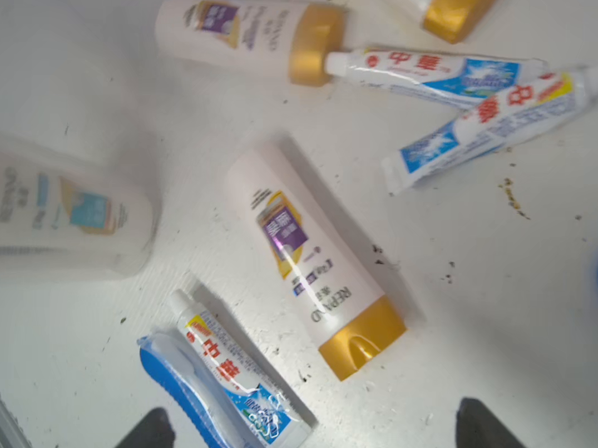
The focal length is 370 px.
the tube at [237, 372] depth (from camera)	20.0 centimeters.
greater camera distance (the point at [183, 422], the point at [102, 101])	The point at [102, 101].
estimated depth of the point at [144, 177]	25.1 centimeters.
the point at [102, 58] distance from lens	28.0 centimeters.
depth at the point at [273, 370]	20.7 centimeters.
